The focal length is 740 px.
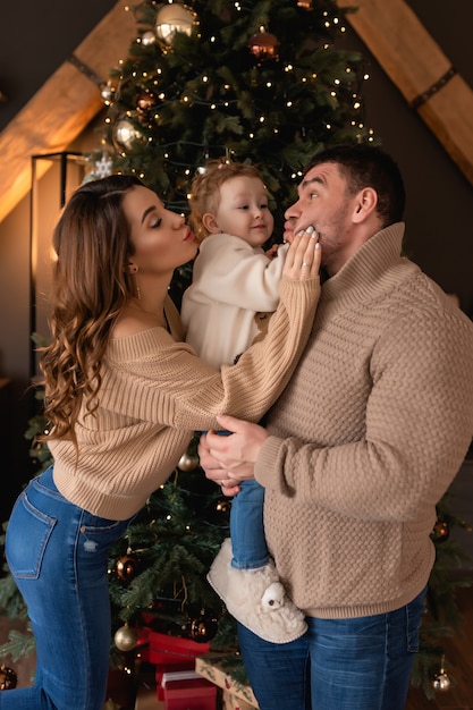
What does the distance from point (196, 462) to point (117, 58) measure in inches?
84.7

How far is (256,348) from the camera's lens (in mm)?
1519

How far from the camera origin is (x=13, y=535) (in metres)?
1.70

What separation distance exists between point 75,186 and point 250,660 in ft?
8.63

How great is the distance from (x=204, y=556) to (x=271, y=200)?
1.15 metres

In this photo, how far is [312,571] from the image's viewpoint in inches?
55.6

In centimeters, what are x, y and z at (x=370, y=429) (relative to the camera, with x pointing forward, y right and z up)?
(128, 23, -13)

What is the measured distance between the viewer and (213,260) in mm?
1789

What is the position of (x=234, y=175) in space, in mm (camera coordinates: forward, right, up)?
(1938, -6, 474)

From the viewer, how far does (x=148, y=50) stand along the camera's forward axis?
2453mm

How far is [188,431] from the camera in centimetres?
158

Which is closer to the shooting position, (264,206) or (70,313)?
(70,313)

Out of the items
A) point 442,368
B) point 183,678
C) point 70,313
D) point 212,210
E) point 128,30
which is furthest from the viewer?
point 128,30

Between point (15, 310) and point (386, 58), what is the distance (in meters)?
2.35

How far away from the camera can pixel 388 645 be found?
1427 mm

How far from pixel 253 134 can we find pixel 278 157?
0.11 metres

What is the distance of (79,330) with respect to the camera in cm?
154

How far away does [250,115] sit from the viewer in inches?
91.0

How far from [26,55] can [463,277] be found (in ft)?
8.47

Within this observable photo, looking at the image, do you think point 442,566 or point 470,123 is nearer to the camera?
point 442,566

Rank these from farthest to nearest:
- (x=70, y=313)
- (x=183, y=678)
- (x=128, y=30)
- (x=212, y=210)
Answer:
(x=128, y=30)
(x=183, y=678)
(x=212, y=210)
(x=70, y=313)

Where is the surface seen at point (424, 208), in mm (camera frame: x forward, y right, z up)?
(4027, 1031, 804)

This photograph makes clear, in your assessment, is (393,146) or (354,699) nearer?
(354,699)
